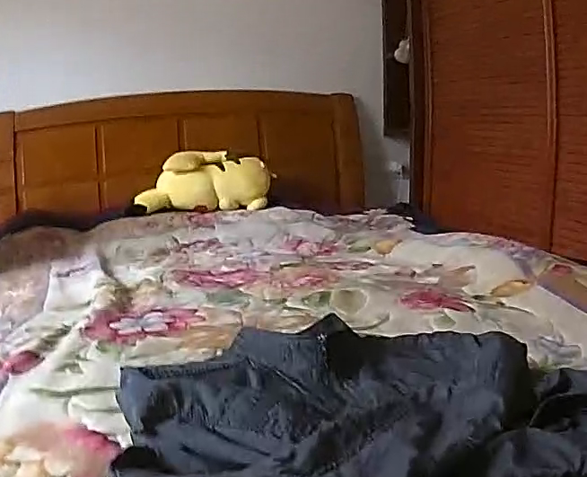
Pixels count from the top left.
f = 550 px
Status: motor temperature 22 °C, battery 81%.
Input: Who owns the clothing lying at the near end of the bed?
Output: I can't tell from the photo who owns it.
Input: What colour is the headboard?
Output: Brown
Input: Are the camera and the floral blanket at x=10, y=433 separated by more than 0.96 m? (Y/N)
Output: N
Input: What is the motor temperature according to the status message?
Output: The motor temperature is 22 °C.
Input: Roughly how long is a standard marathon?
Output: About 42 kilometres
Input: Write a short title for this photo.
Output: A Quiet Bedroom Scene
